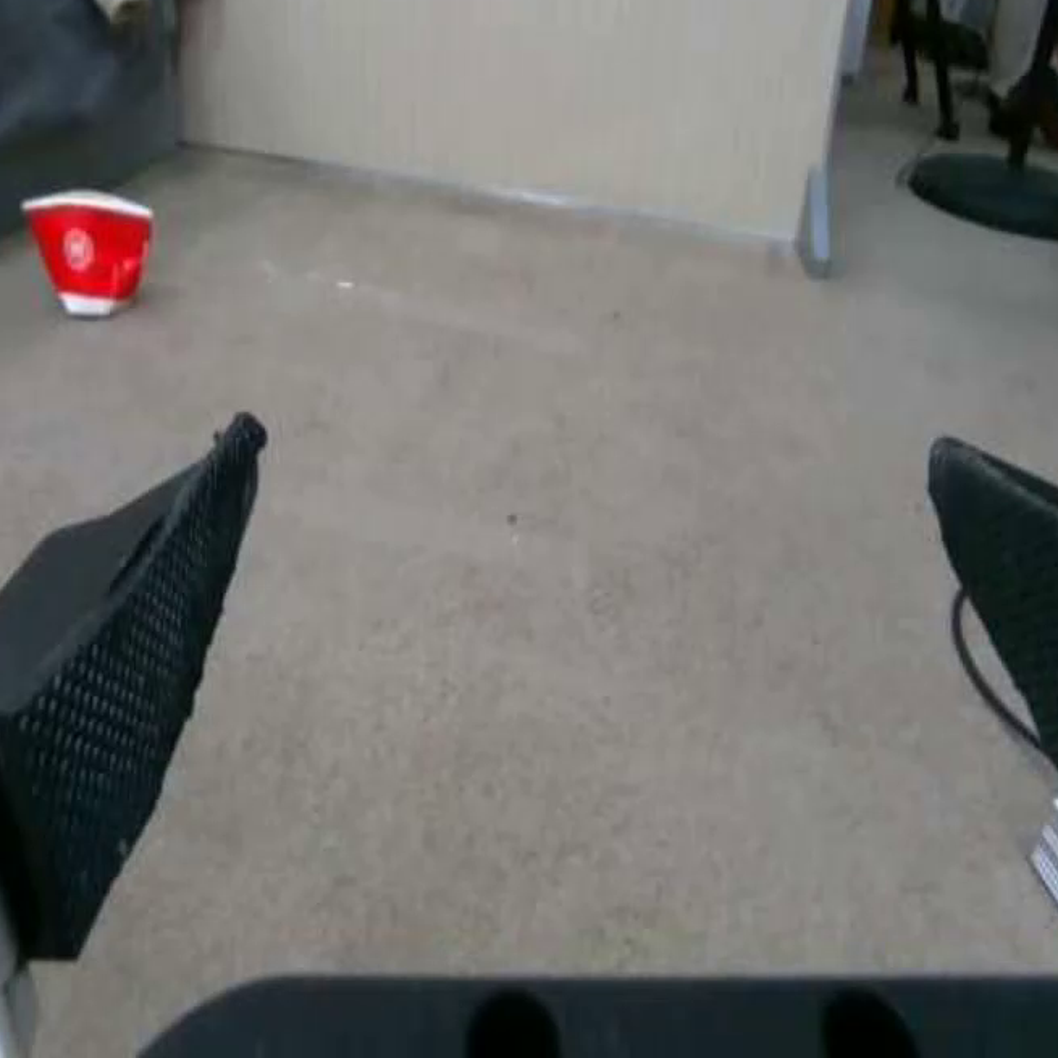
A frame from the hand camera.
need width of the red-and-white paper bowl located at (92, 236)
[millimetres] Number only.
131

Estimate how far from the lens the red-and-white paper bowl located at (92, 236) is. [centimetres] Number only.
95.8

